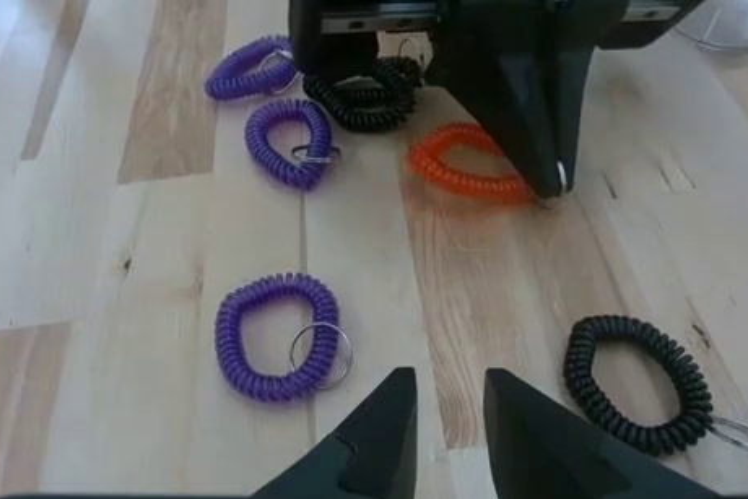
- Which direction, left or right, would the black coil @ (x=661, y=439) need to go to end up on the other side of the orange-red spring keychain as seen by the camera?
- Left
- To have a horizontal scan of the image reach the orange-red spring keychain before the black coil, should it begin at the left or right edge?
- Left
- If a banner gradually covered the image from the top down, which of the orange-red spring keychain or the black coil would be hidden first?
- The orange-red spring keychain
